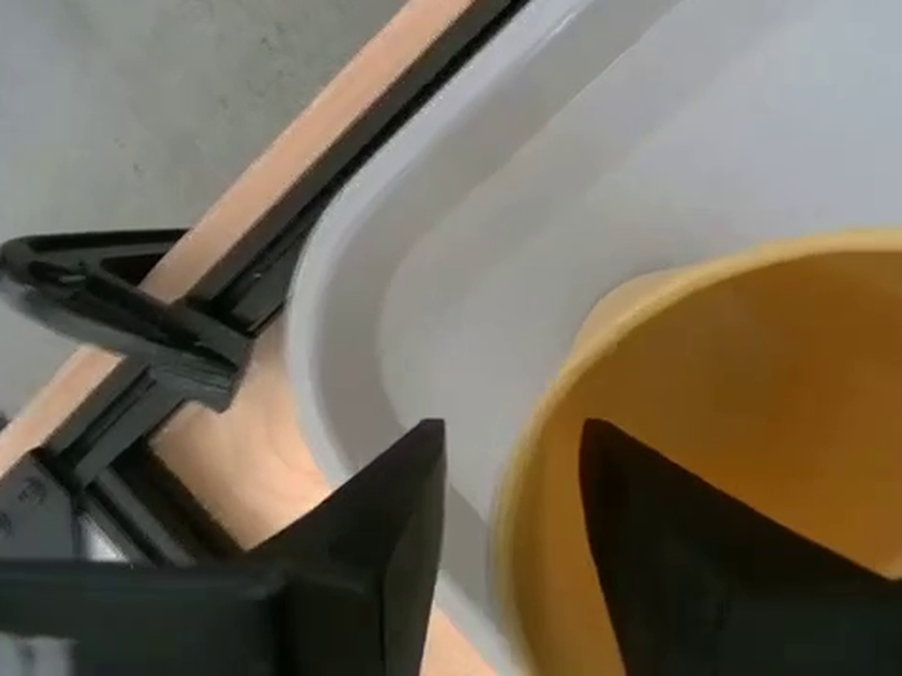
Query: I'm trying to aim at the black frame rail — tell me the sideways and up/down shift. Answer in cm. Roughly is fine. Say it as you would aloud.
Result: Left thirteen centimetres and down five centimetres.
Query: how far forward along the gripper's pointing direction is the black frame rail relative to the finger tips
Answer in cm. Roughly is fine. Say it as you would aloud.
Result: Seven centimetres.
